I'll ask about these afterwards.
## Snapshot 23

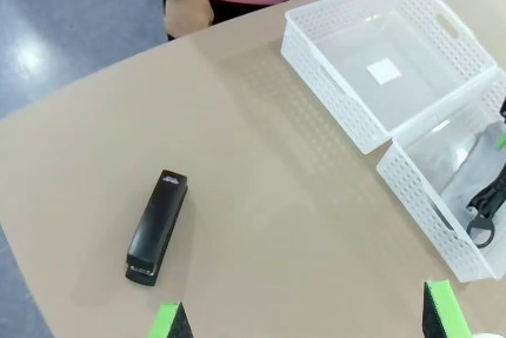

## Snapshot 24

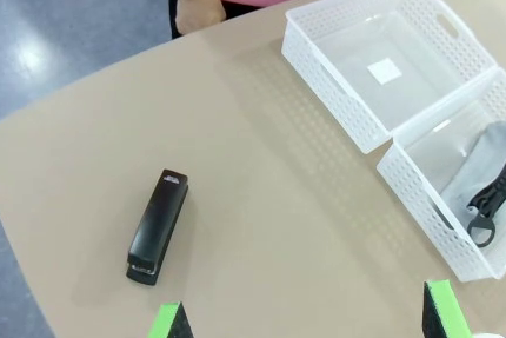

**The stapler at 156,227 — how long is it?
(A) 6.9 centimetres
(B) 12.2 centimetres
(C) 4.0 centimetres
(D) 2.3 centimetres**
(B)

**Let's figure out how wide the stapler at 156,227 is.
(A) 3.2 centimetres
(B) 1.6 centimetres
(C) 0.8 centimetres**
(A)

